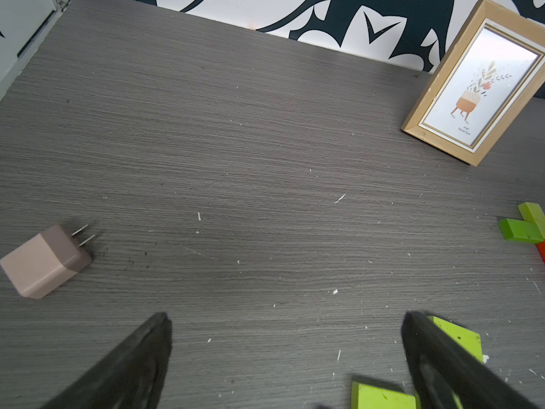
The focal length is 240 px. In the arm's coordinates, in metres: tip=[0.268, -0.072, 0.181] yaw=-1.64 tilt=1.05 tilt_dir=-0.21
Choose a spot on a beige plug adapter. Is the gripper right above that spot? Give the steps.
Beige plug adapter: pixel (39, 266)
Spot straight below the gripper: (242, 342)
Gap right in the image ≈ -0.176 m
Gap up in the image ≈ 0.050 m
Image right, in the arm's axes = (cos(yaw), sin(yaw)) = (cos(-1.64), sin(-1.64)) = (-0.069, -0.998)
Image up, in the arm's axes = (-sin(yaw), cos(yaw)) = (0.998, -0.069)
Move = gap right × image right + gap up × image up = -0.176 × (-0.069, -0.998) + 0.050 × (0.998, -0.069) = (0.062, 0.172) m
Goal = tip + move = (0.268, -0.072) + (0.062, 0.172) = (0.330, 0.100) m
Length of the move = √(0.062² + 0.172²) = 0.183 m
Lined up (within 0.02 m)? 0.183 ≥ 0.02, so no
